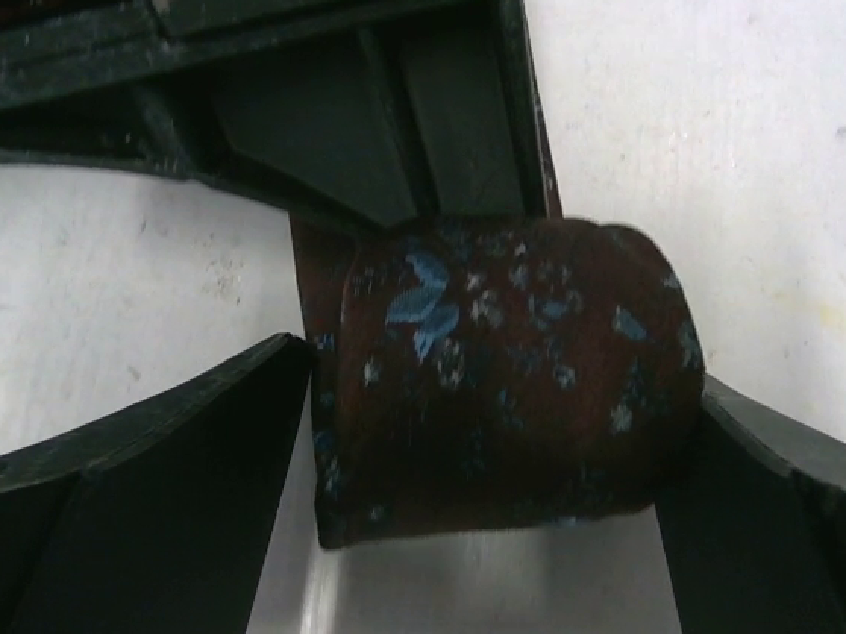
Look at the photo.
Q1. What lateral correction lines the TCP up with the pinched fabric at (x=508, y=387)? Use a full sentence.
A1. In the left-right direction, the pinched fabric at (x=508, y=387) is displaced from the claw by 0.3 inches right.

